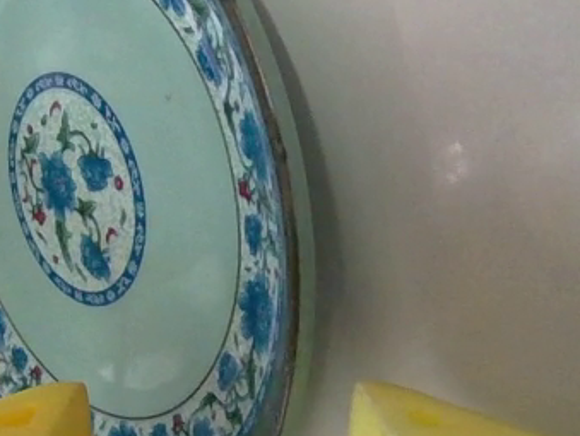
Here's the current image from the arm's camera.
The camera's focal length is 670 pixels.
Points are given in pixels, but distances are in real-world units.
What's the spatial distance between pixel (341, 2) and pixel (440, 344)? 5.1 cm
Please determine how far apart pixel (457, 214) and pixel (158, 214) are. 6.0 cm
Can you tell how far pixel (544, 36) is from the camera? 8.2 cm
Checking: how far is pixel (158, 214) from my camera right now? 13.1 cm
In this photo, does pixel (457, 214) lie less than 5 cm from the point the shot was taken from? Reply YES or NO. NO
